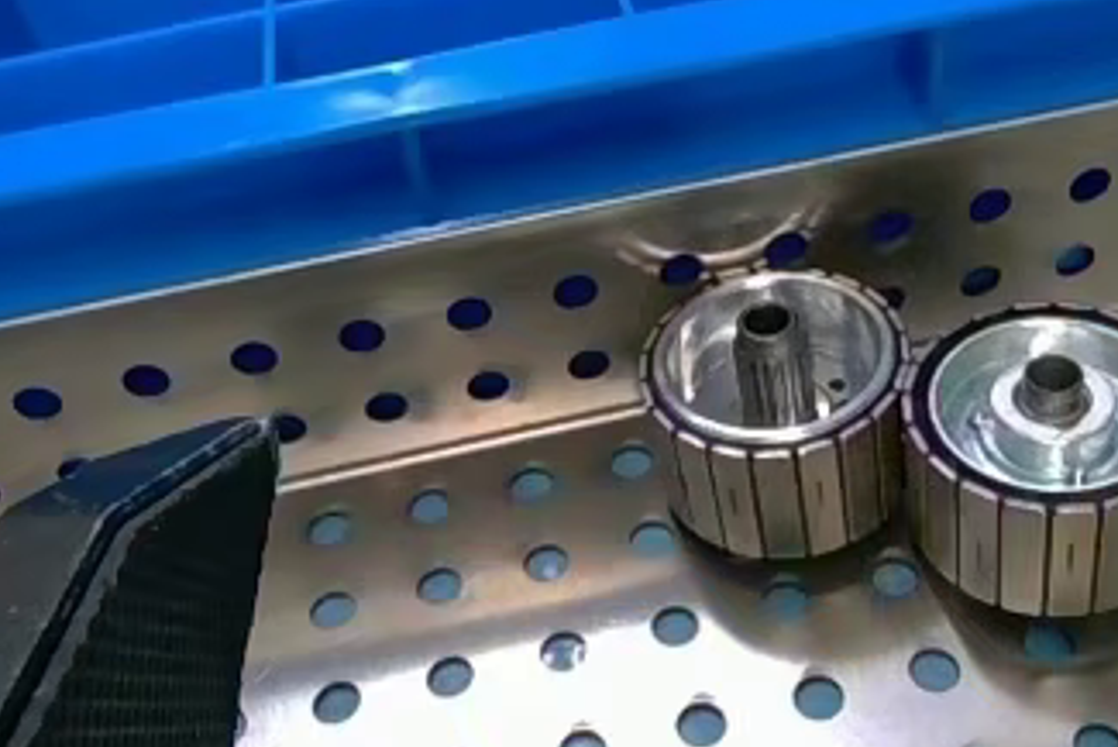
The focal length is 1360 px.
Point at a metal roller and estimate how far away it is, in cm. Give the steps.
Location: (1050, 418)
Edges: (1054, 308), (1054, 614)
Apparent size = 614 - 308 = 306 px
True size ≈ 3.9 cm
Distance = focal length · true size / apparent size = 1360 · 3.9 / 306 = 17.3 cm
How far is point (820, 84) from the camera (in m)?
0.186
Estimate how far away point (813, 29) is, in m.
0.172
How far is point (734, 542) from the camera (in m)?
0.180
